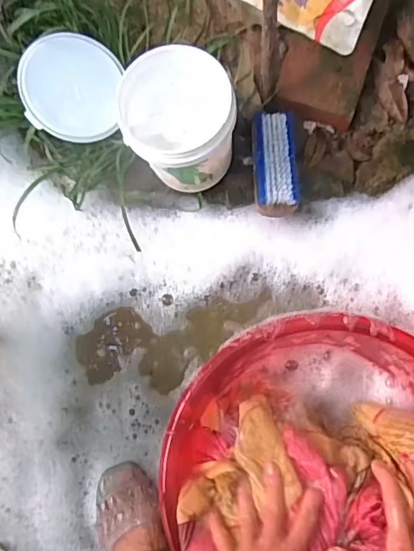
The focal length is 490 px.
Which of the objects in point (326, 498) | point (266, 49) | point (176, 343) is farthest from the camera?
point (176, 343)

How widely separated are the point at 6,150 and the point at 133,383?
1.179ft

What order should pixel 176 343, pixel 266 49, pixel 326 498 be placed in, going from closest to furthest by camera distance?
1. pixel 326 498
2. pixel 266 49
3. pixel 176 343

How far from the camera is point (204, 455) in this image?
548 mm

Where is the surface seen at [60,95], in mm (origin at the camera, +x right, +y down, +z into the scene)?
(-173, -213, 621)

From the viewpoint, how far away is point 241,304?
66.4cm

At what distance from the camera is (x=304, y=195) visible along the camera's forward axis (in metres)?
0.649

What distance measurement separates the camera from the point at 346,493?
1.564 feet

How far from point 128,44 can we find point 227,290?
33.6cm

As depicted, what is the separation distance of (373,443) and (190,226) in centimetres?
36.0

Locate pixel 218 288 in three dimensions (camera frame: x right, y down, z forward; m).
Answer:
(0.016, 0.018, 0.667)

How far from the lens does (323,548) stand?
0.451 metres

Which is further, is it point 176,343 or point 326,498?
point 176,343

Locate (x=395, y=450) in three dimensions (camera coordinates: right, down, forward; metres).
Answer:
(0.209, 0.194, 0.515)

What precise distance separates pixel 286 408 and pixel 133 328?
0.237 m

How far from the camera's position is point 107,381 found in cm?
65.8

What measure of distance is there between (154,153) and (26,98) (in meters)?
0.173

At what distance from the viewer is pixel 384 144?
2.157ft

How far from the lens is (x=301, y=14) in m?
0.614

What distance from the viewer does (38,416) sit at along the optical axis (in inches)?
25.63

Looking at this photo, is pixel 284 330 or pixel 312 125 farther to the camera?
pixel 312 125

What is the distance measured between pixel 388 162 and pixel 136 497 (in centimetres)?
54.2

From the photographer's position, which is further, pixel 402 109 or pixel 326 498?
pixel 402 109
